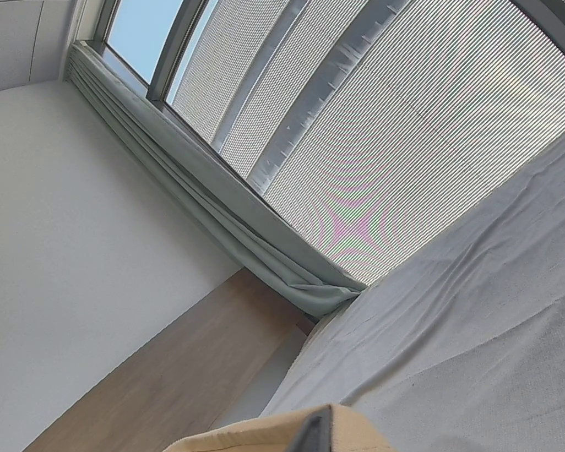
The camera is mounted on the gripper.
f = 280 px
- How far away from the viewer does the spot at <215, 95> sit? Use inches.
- Approximately 56.8in.
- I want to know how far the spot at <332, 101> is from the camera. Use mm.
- That's 1137mm.
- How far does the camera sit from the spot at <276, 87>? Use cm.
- Around 125.1cm.
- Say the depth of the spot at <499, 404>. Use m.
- Around 0.211m.
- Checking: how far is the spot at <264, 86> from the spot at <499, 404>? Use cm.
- I'd say 139.3cm.
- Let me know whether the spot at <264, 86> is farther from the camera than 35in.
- yes
